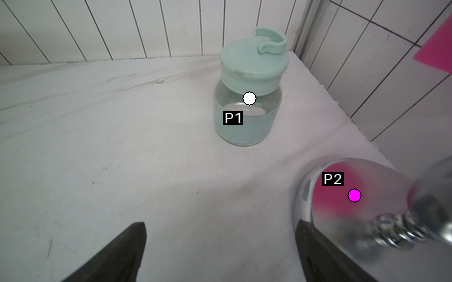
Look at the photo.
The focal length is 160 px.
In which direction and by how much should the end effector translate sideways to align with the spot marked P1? right 0.029 meters
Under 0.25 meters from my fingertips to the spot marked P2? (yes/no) yes
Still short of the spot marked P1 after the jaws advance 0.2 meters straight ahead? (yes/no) no
